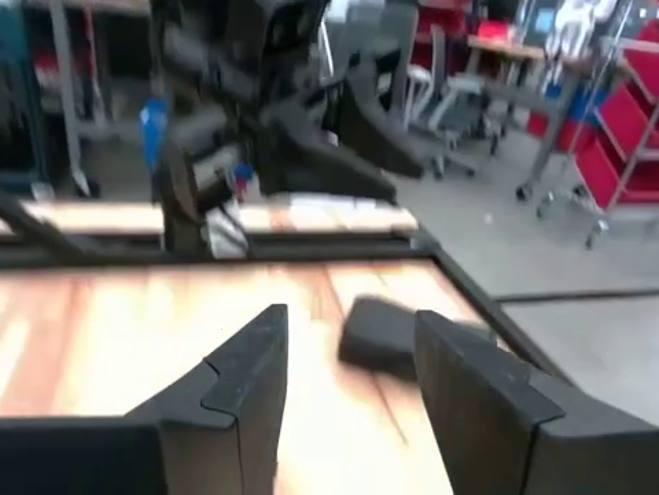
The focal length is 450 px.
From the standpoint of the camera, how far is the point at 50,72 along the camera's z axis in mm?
2065

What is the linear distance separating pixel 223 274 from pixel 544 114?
3253mm

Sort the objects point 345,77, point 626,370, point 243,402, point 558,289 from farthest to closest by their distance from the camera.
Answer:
point 558,289
point 626,370
point 345,77
point 243,402

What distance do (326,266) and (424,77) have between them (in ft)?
7.492

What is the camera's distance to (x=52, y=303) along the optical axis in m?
0.474

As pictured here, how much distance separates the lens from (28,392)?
37.0 centimetres

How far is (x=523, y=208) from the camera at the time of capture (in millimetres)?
3169

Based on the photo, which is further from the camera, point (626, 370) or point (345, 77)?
point (626, 370)

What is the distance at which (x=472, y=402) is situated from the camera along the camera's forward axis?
0.076 metres

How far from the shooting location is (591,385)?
164.9 cm

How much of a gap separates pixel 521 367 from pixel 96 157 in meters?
2.949

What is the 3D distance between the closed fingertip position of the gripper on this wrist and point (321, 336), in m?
0.396

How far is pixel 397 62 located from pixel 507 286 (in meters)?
2.059

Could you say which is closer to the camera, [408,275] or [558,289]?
[408,275]

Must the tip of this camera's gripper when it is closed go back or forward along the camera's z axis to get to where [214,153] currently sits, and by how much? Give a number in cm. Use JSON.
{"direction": "forward", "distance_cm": 13.1}

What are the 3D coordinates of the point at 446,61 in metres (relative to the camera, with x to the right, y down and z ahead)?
(0.909, -1.449, 3.491)

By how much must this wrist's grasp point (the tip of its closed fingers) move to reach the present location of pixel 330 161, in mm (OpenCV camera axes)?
(-6, -66, 133)

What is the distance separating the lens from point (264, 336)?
0.086 meters

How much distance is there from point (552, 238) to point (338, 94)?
285.1 centimetres

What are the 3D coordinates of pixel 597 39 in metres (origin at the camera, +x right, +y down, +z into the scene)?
(1.606, -1.248, 2.710)

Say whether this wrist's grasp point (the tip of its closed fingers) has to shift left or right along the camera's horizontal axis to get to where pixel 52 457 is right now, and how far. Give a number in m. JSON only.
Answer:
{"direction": "left", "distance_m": 0.028}

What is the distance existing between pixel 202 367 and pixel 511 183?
3.874m

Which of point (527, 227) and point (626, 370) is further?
point (527, 227)

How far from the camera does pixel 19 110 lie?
1997 millimetres

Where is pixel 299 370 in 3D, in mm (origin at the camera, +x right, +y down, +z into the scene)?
(-30, 124, 445)

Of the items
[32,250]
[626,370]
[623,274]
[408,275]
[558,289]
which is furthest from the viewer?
[623,274]

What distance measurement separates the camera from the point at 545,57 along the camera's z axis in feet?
9.911
